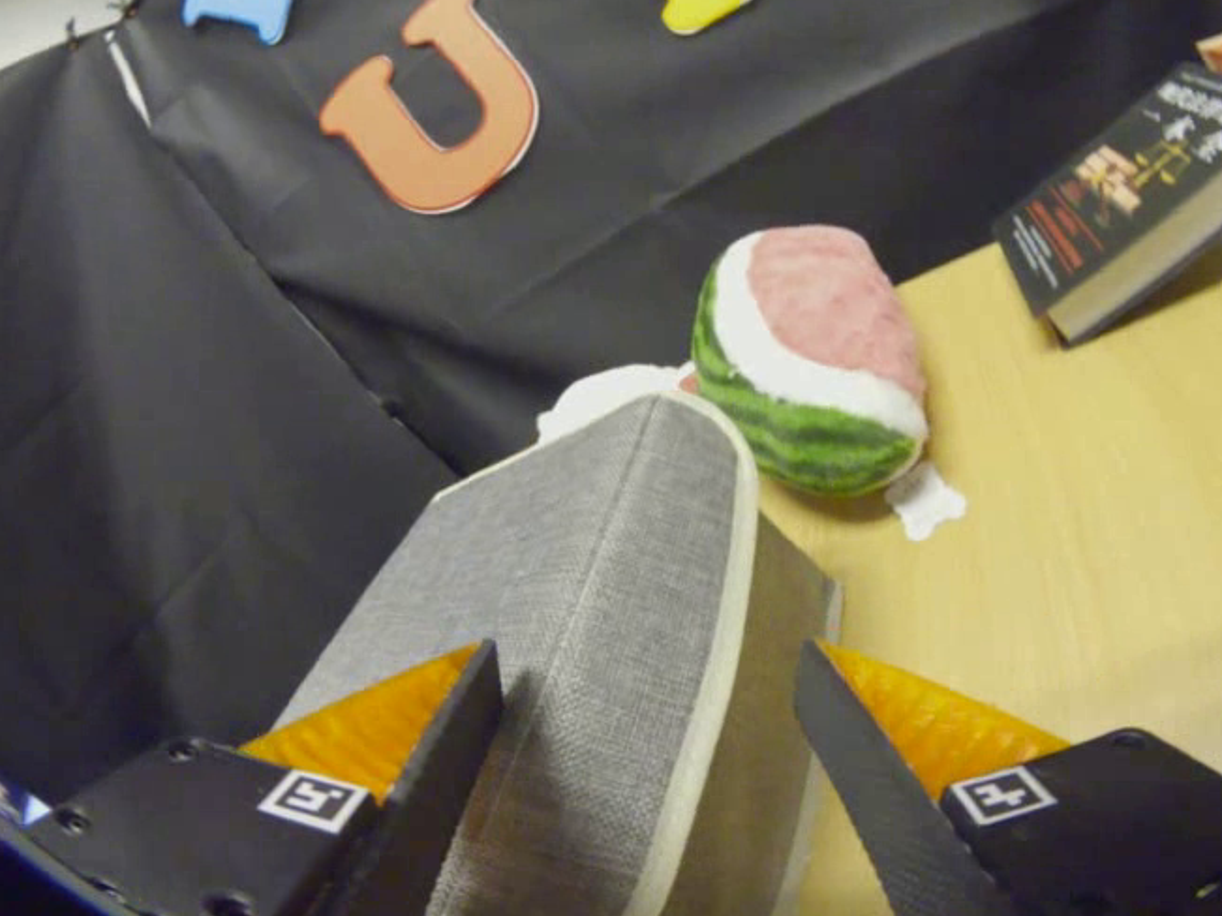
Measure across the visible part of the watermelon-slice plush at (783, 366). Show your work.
True span ≈ 13.8 cm
Opposite edges: (699, 383), (915, 342)
Apparent span = √((915 - 699)² + (383 - 342)²) = 220 px
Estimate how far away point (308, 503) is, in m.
0.830
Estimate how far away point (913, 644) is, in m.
0.245
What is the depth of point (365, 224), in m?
0.810
